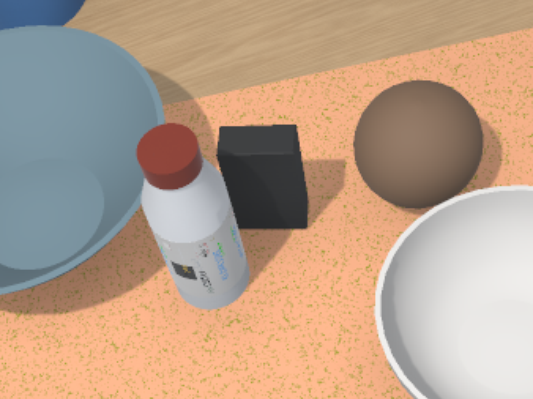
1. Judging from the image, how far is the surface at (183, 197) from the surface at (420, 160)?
0.132 m
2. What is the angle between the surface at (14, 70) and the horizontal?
54 deg
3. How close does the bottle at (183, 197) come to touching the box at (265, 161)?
0.012 m
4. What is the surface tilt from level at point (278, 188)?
90 deg
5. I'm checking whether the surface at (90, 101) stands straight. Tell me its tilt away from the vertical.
38 deg
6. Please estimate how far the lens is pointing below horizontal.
55 deg
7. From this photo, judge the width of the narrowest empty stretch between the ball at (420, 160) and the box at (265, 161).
0.029 m
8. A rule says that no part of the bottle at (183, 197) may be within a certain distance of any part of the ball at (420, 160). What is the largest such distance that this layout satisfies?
0.076 m
